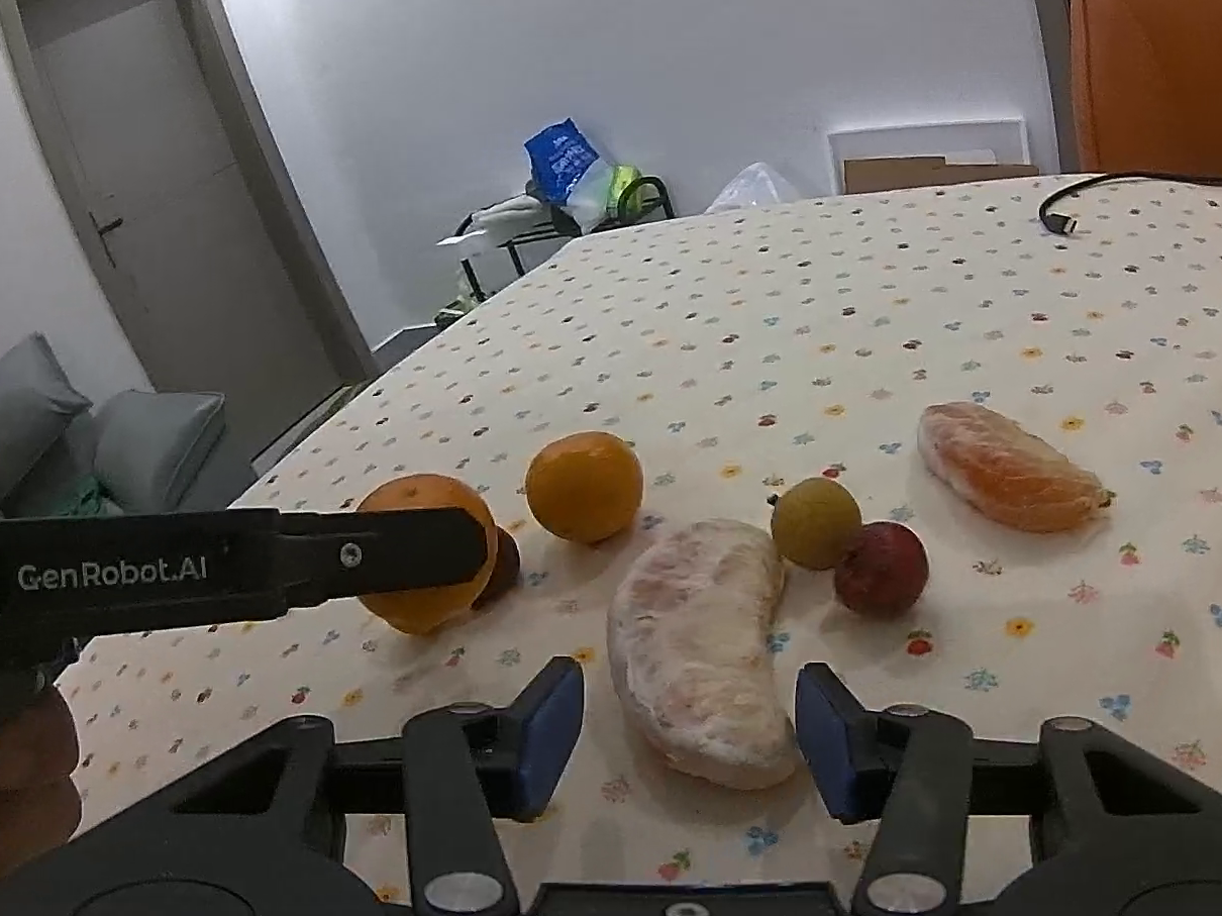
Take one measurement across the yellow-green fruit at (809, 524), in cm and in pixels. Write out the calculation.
True span ≈ 2.5 cm
Edge pixels: (786, 561), (837, 483)
Apparent span = √((837 − 786)² + (561 − 483)²) = 93 px
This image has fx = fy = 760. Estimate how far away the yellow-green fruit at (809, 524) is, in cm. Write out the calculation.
Depth = focal length × true span / apparent span = 760 × 2.5 / 93 = 20.4 cm
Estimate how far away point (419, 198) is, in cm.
220.0
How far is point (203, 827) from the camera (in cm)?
5.7
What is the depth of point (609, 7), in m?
1.538
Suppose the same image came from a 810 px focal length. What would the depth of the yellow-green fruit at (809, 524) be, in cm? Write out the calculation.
Depth = focal length × true span / apparent span = 810 × 2.5 / 93 = 21.8 cm
